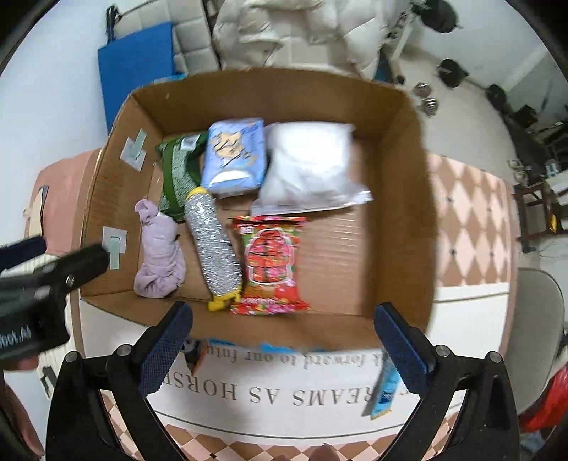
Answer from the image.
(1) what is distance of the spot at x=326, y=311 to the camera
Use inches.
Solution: 9.6 in
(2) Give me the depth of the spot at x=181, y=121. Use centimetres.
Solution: 24.5 cm
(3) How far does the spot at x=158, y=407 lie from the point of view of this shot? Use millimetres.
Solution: 233 mm
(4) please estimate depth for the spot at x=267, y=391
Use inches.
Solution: 9.5 in
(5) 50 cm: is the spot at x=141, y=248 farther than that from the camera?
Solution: no
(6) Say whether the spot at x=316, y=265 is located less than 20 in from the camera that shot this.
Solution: yes
